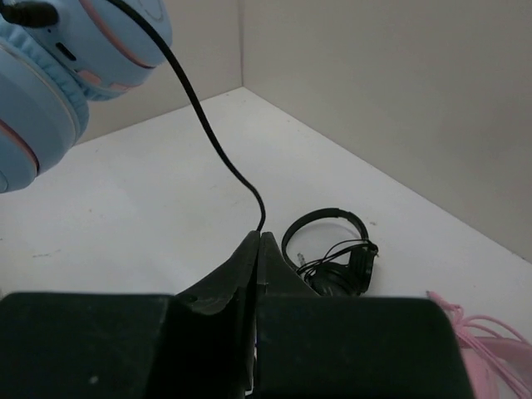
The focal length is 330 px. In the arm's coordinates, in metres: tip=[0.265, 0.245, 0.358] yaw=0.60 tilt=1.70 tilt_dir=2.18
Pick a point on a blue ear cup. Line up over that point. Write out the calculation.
Blue ear cup: pixel (43, 103)
Where the gripper would land: below the image
Gap right in the image ≈ -0.094 m
Gap up in the image ≈ 0.029 m
Image right, in the arm's axes = (cos(yaw), sin(yaw)) = (cos(0.60), sin(0.60)) = (0.825, 0.565)
Image up, in the arm's axes = (-sin(yaw), cos(yaw)) = (-0.565, 0.825)
Move = gap right * image right + gap up * image up = -0.094 * (0.825, 0.565) + 0.029 * (-0.565, 0.825) = (-0.094, -0.029) m
New position = tip + move = (0.265, 0.245) + (-0.094, -0.029) = (0.171, 0.216) m
Length of the move = sqrt((-0.094)^2 + (-0.029)^2) = 0.098 m
Lined up before moving (within 0.02 m)? 0.098 >= 0.02, so no
